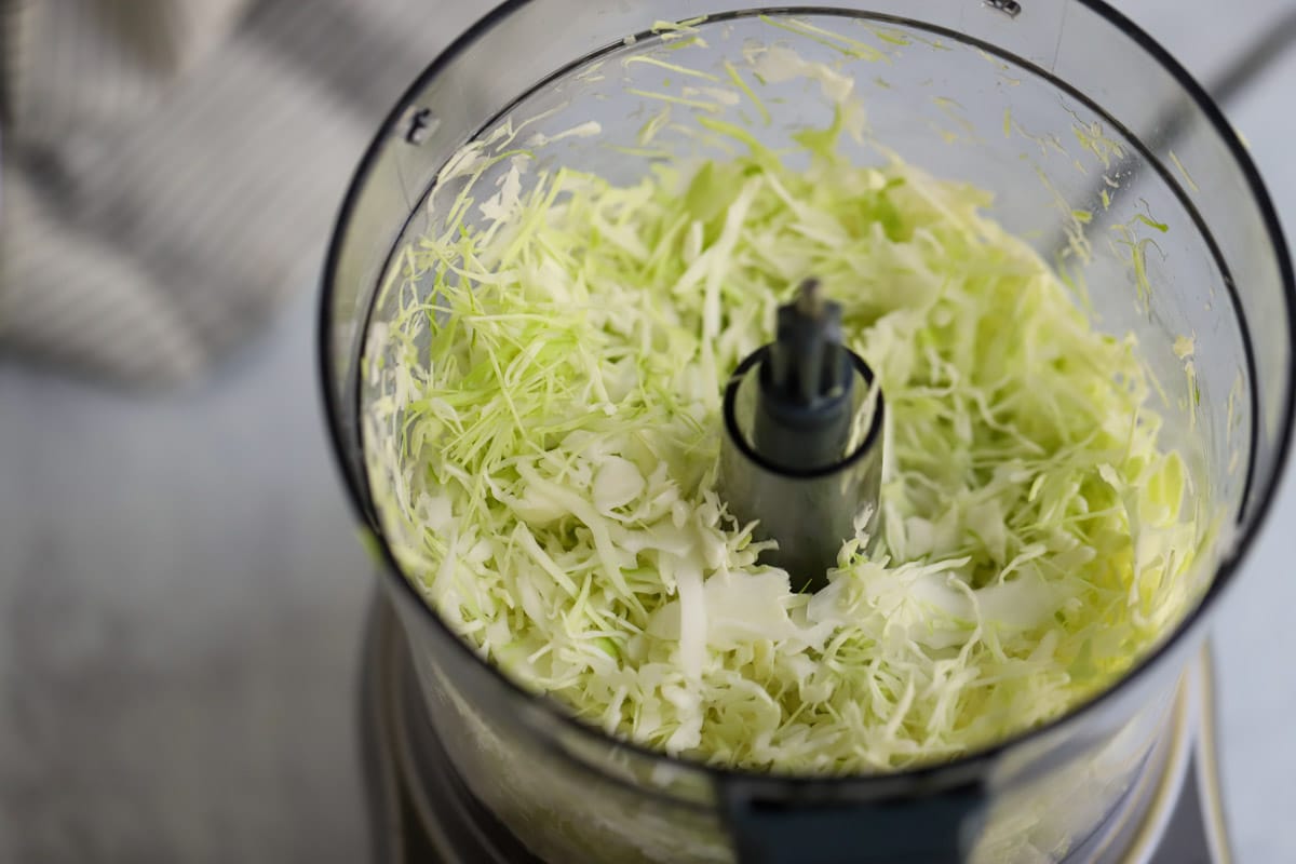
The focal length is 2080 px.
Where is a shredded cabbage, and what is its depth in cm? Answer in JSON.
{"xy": [633, 434], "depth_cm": 43.2}
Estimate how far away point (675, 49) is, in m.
0.45
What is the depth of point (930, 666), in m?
0.41
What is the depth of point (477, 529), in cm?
42.4
